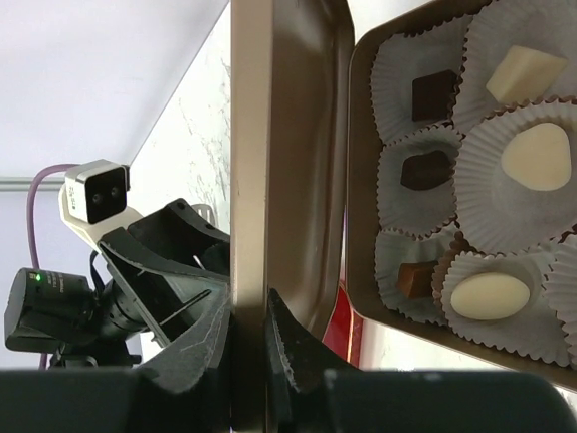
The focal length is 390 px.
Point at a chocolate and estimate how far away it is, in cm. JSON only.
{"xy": [432, 90], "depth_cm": 24.7}
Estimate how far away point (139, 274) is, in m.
0.287
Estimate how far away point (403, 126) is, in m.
0.267
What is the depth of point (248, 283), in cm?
11.0
